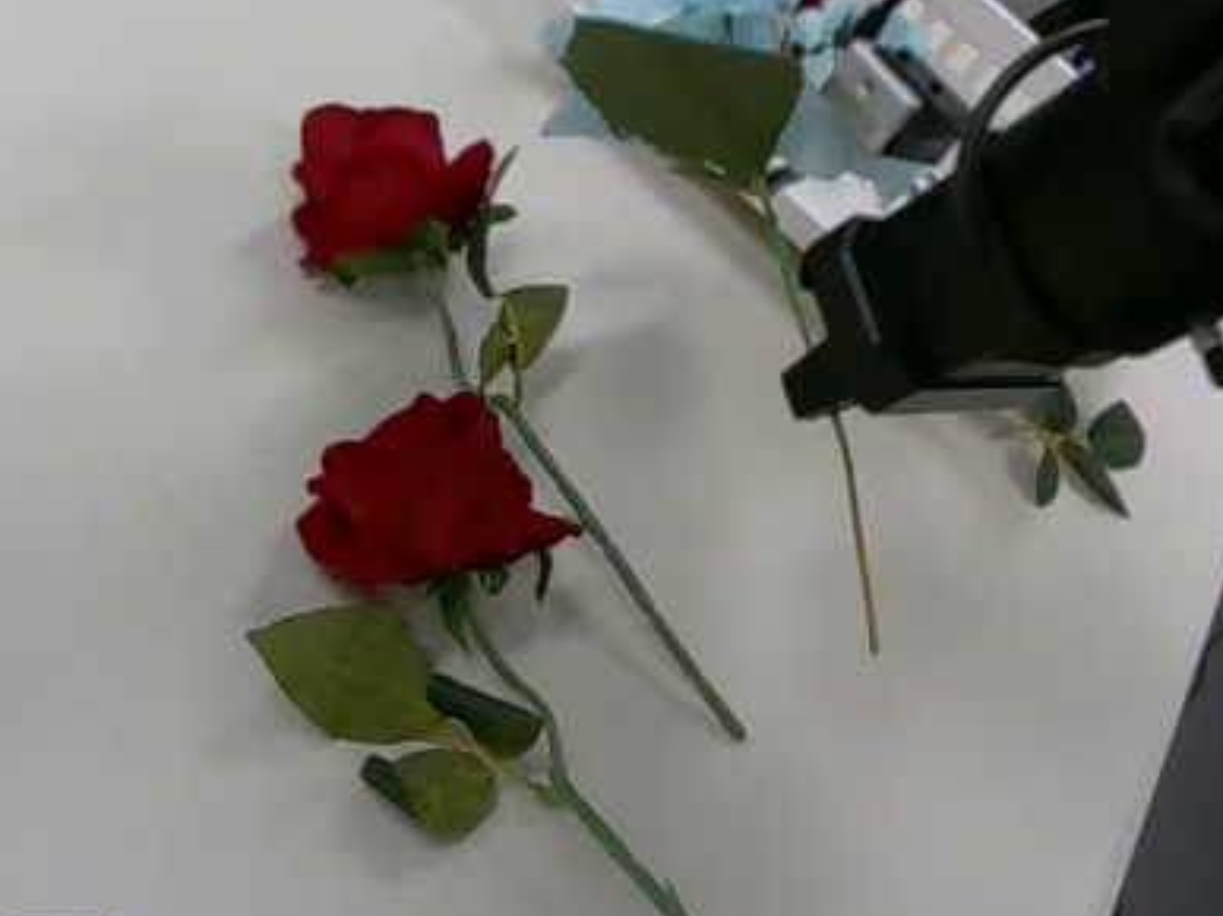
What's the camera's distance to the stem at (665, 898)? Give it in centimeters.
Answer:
44.0
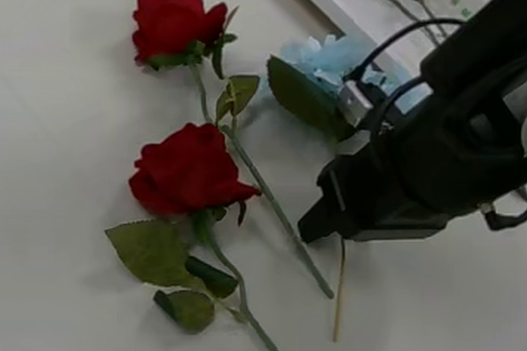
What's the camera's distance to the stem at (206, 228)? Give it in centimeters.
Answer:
44.9
